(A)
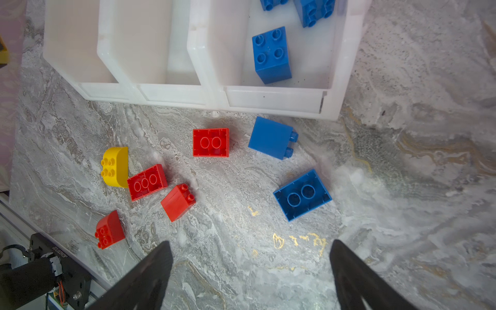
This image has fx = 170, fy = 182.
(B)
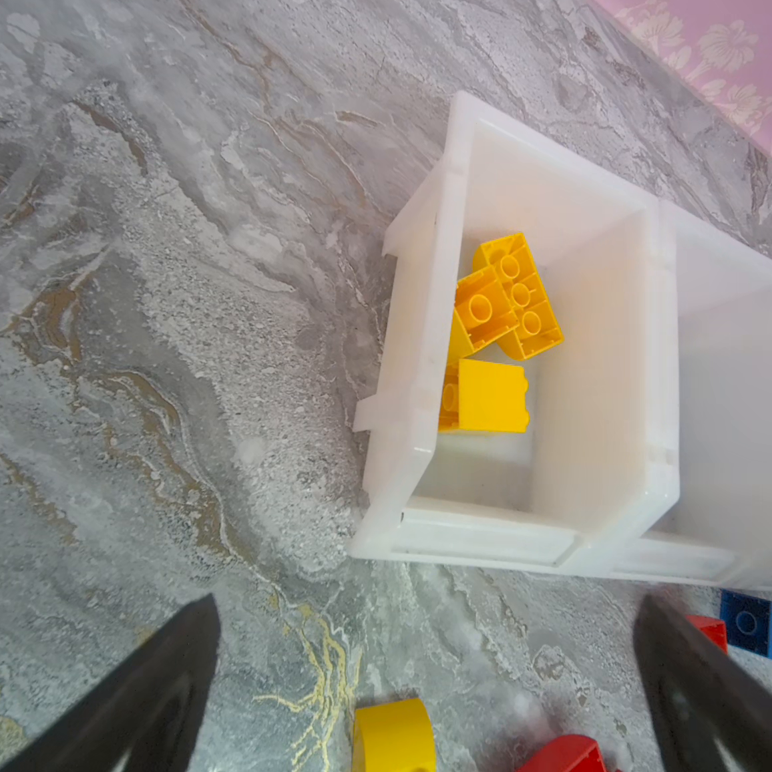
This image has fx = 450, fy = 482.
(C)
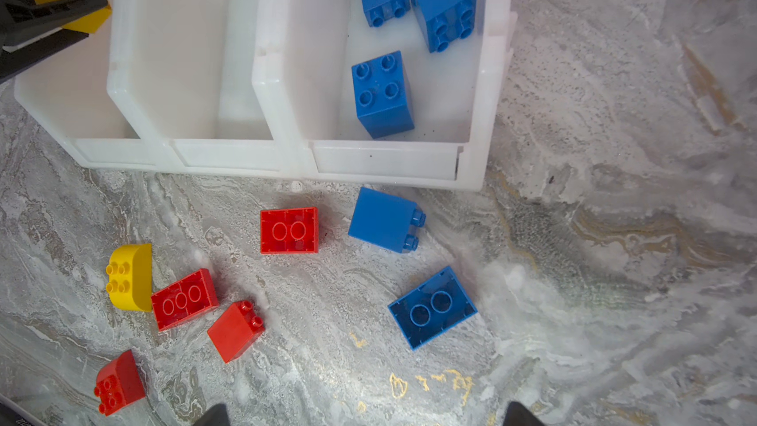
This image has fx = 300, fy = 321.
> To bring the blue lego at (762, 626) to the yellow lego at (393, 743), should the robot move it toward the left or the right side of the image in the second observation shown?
left
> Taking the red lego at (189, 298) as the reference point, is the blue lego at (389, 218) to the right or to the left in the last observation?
right
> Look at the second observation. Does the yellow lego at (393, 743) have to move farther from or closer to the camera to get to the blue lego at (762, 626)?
farther
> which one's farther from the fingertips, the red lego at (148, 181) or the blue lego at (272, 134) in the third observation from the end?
the red lego
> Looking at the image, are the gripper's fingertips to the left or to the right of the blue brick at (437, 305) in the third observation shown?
left
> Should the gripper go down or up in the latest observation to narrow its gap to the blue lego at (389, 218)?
up
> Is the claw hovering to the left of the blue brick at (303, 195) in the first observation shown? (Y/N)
Y
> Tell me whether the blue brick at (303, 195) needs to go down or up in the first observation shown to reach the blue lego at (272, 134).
up
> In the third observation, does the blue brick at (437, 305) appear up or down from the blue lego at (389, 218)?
down
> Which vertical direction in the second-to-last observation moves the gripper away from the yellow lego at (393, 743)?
up
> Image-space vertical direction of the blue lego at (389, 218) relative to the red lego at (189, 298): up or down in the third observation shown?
up
